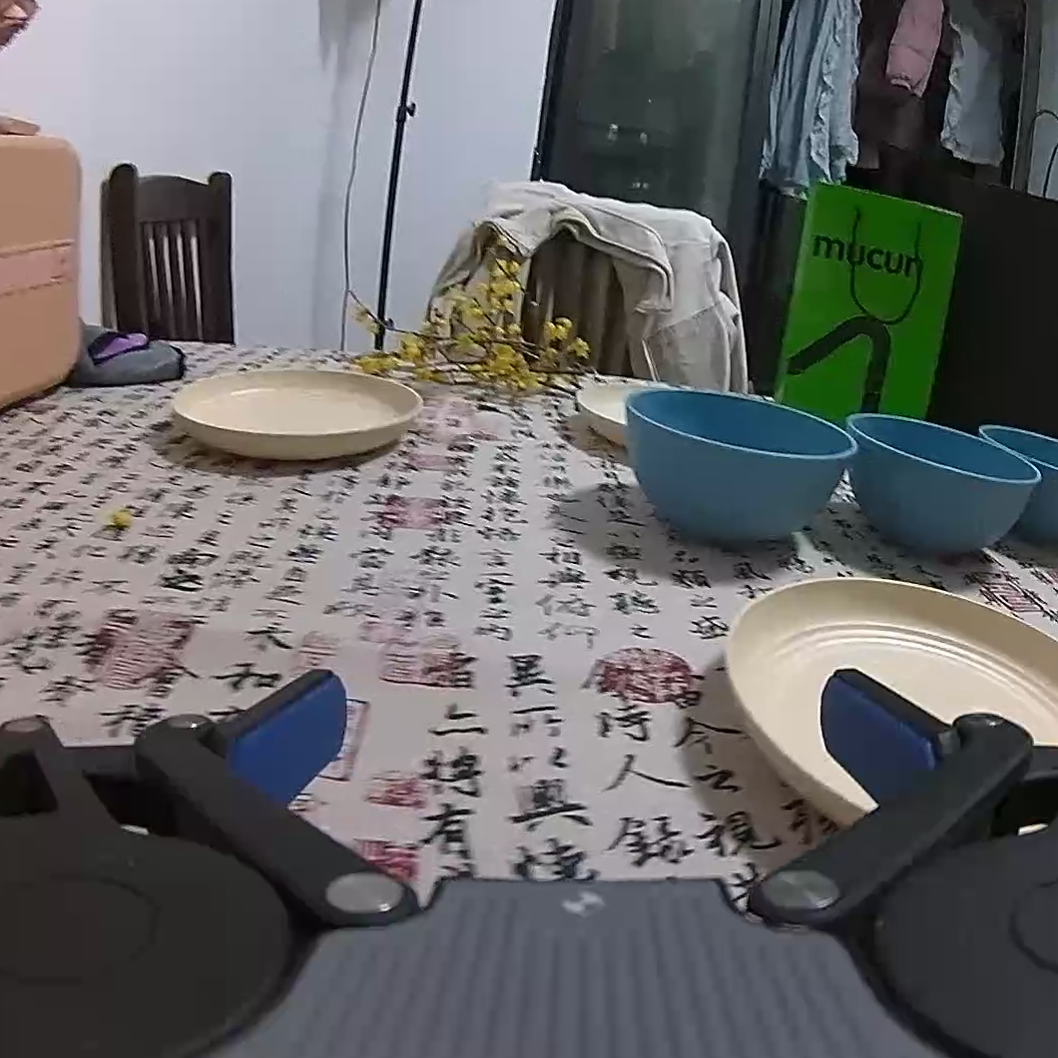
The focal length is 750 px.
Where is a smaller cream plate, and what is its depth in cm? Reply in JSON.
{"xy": [950, 654], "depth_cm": 34.8}
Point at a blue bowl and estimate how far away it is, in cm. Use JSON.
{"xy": [734, 469], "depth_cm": 40.9}
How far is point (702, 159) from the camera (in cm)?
218.3
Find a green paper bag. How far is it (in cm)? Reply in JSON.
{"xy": [872, 279], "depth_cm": 76.2}
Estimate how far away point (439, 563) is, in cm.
39.0
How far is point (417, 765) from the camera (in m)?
0.244
